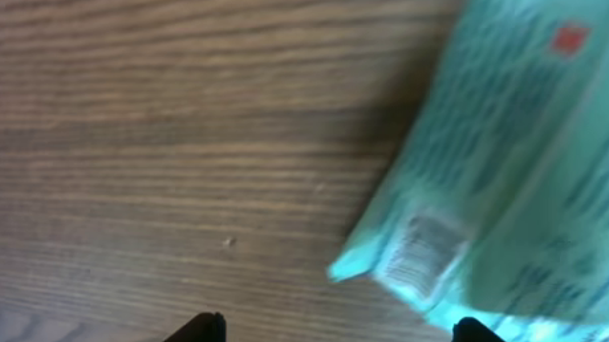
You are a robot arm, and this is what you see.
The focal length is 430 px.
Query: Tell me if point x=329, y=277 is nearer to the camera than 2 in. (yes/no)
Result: no
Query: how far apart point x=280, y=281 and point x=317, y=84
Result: 2.8 in
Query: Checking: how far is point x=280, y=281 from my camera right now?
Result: 6.0 in
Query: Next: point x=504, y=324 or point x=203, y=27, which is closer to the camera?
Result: point x=504, y=324
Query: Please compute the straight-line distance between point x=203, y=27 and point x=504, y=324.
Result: 5.0 in
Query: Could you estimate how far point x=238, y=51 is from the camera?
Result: 5.4 in
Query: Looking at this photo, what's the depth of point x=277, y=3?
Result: 5.0 in
